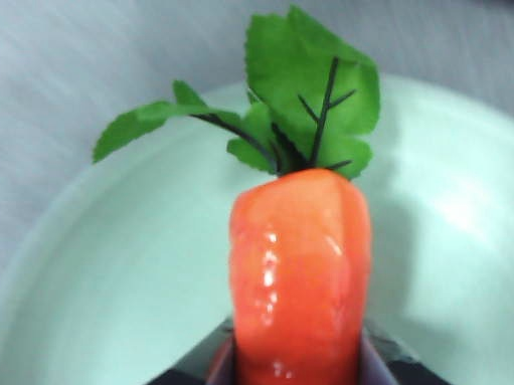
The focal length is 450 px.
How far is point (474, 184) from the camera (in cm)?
15.5
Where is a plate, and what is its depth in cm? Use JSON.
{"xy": [492, 275], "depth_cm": 14.4}
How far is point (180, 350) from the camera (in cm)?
15.9
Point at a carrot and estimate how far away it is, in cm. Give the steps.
Pixel: (300, 226)
Endpoints: (234, 325), (360, 325)
Span in pixels = 360 − 234 = 126 px
True span ≈ 3.2 cm
Distance = focal length × true span ÷ span in pixels = 450 × 3.2 ÷ 126 = 11.4 cm
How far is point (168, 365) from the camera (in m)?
0.158
